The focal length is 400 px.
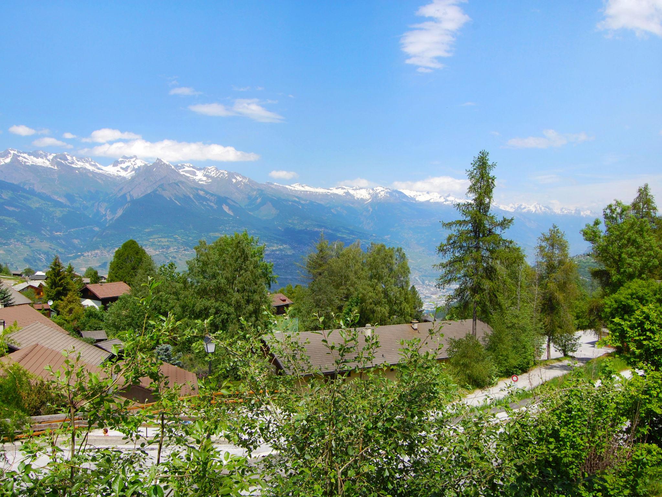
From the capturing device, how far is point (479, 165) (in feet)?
76.1

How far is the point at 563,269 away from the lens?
104 feet

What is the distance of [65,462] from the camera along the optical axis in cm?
341

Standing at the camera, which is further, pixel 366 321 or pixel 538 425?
pixel 366 321

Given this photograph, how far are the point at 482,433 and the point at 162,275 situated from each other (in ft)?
145

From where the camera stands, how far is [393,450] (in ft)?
15.3

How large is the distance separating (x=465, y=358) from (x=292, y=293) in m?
50.3

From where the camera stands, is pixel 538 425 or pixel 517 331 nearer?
pixel 538 425

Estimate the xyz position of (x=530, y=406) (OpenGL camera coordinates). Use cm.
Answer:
(306, -242, -617)

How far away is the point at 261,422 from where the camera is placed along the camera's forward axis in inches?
192

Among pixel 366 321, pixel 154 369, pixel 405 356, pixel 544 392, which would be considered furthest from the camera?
pixel 366 321

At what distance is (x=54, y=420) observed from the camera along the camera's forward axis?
14.6 meters

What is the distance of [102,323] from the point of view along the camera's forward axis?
146ft

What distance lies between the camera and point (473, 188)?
2353cm

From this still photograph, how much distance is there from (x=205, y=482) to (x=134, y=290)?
1840 inches

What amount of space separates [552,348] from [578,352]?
2.62 metres

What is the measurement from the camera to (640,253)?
28.7 m

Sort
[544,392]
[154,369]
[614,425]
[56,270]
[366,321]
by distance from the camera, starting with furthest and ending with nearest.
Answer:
[56,270] > [366,321] > [614,425] > [544,392] > [154,369]

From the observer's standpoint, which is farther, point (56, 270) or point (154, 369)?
point (56, 270)

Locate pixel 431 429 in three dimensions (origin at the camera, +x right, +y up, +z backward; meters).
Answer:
(1.22, -2.21, -4.92)

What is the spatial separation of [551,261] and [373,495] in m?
32.8

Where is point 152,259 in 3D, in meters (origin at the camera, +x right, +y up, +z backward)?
(-25.57, -1.50, -57.53)

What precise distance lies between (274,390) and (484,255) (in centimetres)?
2095
